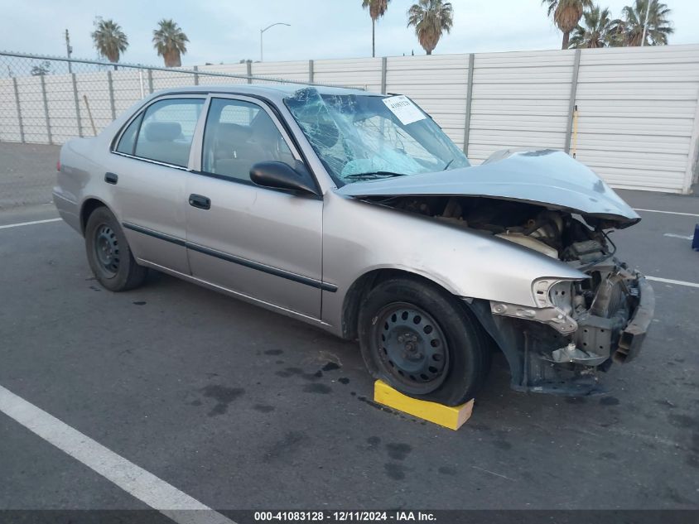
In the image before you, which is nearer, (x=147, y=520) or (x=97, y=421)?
(x=147, y=520)

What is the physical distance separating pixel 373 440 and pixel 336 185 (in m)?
1.43

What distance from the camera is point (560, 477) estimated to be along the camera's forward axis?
255 cm

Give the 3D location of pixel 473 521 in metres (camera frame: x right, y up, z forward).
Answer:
(0.51, -1.06, 2.26)

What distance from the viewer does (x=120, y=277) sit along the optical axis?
466cm

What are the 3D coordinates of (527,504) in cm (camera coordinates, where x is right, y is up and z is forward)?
(76, -104, 236)

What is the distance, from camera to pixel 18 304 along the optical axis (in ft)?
14.8

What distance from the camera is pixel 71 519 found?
7.21 ft

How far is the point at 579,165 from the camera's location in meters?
3.55

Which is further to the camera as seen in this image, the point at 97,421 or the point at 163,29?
the point at 163,29

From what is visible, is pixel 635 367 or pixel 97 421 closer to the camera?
pixel 97 421

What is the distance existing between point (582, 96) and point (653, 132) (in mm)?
1900

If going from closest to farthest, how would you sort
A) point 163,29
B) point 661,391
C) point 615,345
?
point 615,345, point 661,391, point 163,29

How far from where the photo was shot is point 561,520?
7.46ft

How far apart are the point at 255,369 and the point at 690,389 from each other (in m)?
2.72

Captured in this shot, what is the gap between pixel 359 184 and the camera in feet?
10.4

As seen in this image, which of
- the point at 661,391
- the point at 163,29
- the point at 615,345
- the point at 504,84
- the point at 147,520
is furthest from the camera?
the point at 163,29

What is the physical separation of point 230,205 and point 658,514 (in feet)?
9.25

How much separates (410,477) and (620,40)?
123 feet

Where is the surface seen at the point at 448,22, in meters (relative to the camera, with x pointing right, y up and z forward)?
(6.22, 15.05, 34.57)

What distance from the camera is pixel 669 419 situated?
3.07 m

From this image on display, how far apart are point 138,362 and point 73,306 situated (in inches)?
51.4

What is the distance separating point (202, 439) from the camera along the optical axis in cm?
276
